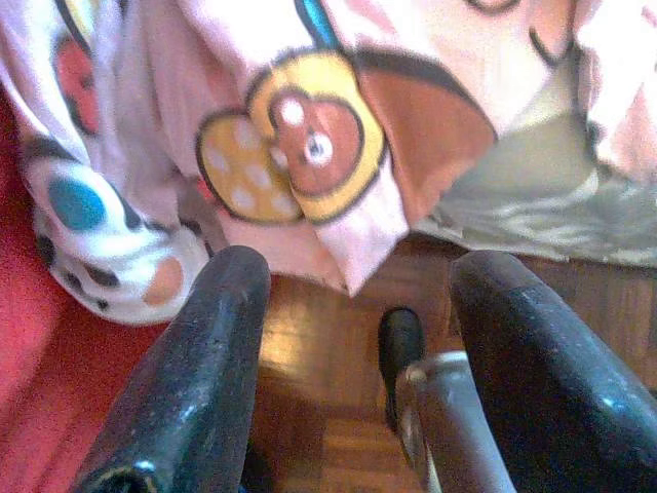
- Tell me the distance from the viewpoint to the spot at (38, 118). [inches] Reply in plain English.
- The range from the camera to the spot at (38, 118) is 7.2 inches.
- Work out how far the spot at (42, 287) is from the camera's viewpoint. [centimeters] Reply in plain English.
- In this image, the depth of the spot at (42, 287) is roughly 22.7 centimeters.
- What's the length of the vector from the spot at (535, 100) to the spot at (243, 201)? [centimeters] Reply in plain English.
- A straight line from the spot at (535, 100) to the spot at (243, 201) would be 18.1 centimeters long.
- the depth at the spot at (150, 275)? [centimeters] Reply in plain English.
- The spot at (150, 275) appears at a camera distance of 24.6 centimeters.
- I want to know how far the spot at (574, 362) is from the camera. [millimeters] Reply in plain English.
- From the viewpoint of this photo, the spot at (574, 362) is 60 millimeters away.
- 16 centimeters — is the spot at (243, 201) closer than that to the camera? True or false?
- false
